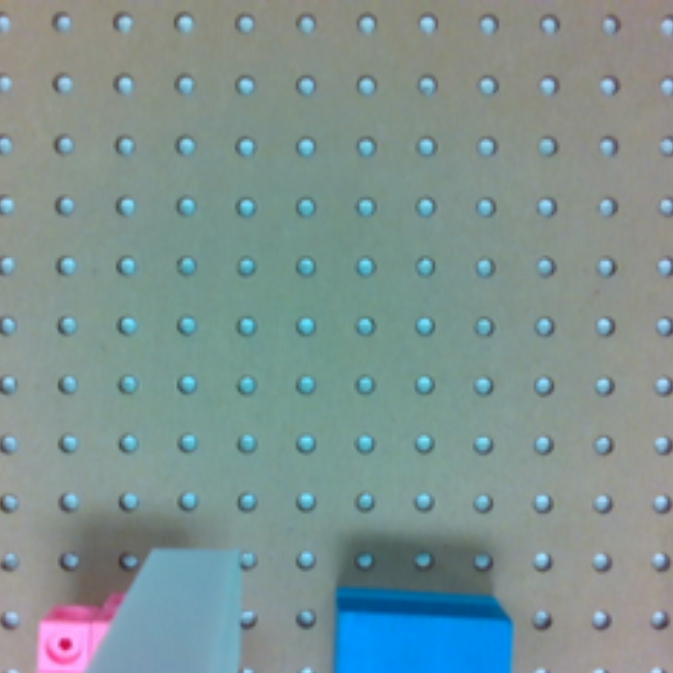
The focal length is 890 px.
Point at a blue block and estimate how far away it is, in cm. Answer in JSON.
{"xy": [404, 645], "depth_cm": 34.4}
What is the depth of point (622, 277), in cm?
37.1
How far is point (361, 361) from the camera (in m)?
0.37
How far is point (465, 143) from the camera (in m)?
0.37
